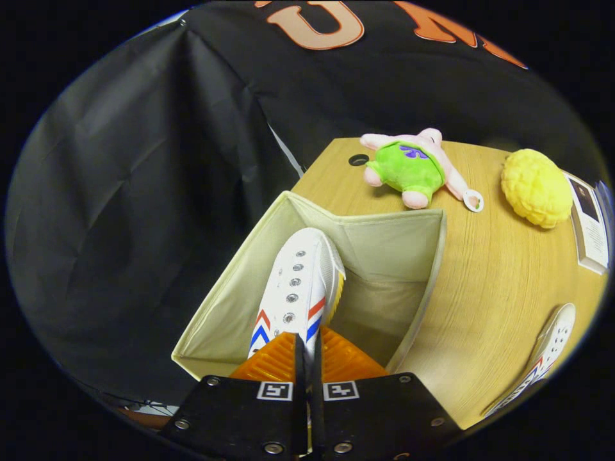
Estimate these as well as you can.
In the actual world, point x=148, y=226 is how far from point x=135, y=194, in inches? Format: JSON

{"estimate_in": 5.4}

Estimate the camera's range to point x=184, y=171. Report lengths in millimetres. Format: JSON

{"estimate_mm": 658}

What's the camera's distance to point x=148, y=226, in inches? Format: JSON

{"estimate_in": 23.0}

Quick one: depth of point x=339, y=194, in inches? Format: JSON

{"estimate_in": 20.5}

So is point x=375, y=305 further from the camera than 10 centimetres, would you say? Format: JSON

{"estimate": true}

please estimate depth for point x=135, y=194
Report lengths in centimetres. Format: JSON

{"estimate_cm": 53.1}

